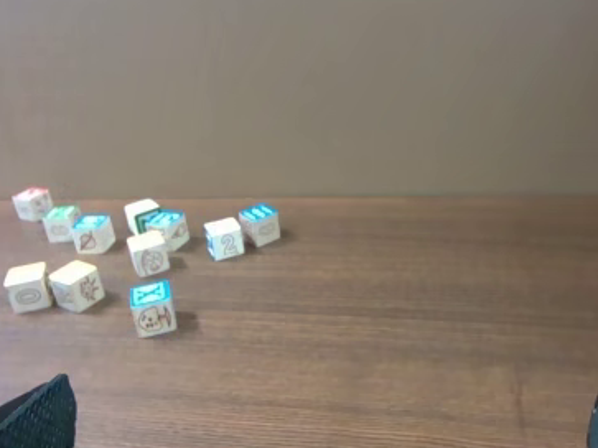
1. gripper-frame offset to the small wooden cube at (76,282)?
left 21.7 centimetres; down 16.7 centimetres; forward 30.9 centimetres
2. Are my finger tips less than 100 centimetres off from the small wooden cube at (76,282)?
yes
